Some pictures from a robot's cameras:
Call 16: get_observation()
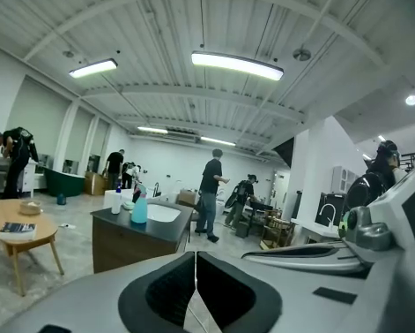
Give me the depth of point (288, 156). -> About 383 centimetres.
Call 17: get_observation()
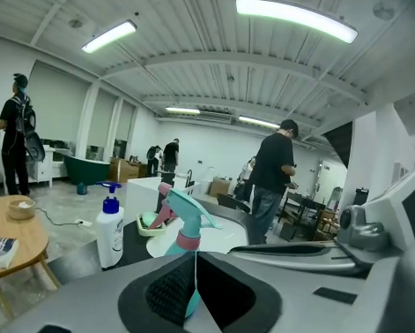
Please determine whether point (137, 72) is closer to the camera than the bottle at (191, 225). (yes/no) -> no
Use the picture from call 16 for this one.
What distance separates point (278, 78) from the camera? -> Maybe 152 centimetres.
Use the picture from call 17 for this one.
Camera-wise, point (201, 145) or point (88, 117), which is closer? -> Point (88, 117), by the look of it.
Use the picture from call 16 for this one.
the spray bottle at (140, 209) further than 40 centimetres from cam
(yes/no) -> yes
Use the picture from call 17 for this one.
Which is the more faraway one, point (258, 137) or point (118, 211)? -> Farther: point (258, 137)
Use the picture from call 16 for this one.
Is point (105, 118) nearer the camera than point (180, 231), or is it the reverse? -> Looks like point (180, 231).
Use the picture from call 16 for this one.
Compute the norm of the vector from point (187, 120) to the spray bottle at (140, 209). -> Close to 400 centimetres.
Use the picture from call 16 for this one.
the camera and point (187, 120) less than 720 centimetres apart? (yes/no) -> yes
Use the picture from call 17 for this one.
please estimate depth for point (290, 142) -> 132 centimetres.
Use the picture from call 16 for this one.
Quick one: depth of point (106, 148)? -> Looks like 407 centimetres.
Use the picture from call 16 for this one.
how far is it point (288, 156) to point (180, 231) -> My estimate is 422 centimetres.
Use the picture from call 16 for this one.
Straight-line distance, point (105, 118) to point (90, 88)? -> Around 138 centimetres, point to point.
